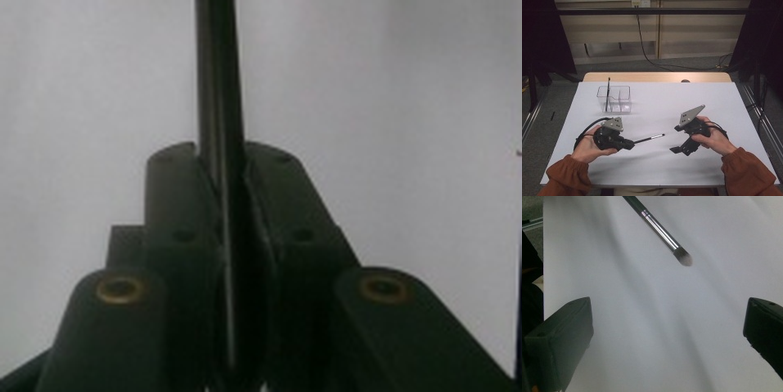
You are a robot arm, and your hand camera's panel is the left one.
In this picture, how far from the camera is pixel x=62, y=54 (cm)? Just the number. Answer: 19.4
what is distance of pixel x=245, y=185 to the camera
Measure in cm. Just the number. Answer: 10.2
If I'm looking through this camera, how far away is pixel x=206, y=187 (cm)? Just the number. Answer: 9.8
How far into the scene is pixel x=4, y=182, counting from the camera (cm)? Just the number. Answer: 17.2
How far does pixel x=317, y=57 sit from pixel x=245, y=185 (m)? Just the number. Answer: 0.133
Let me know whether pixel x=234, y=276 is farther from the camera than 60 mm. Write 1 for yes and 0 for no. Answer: 1
